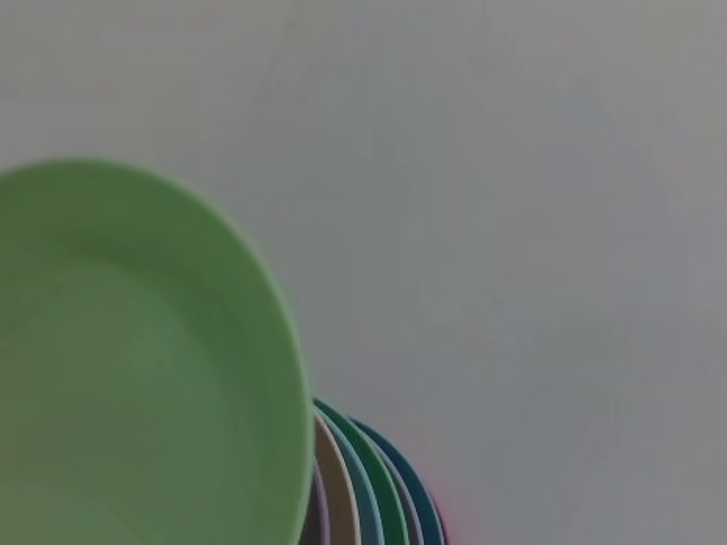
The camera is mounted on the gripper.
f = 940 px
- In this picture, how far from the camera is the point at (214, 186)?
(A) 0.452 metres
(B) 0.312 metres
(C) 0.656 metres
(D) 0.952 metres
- C
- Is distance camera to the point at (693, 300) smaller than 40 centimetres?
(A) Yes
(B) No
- B
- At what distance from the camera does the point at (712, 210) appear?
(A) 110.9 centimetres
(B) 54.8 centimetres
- B
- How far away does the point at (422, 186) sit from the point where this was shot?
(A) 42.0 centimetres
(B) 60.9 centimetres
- B
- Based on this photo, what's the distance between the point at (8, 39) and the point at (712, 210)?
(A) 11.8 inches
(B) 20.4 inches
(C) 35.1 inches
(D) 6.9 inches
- B
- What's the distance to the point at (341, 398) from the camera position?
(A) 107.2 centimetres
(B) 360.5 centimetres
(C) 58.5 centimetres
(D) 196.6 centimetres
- C
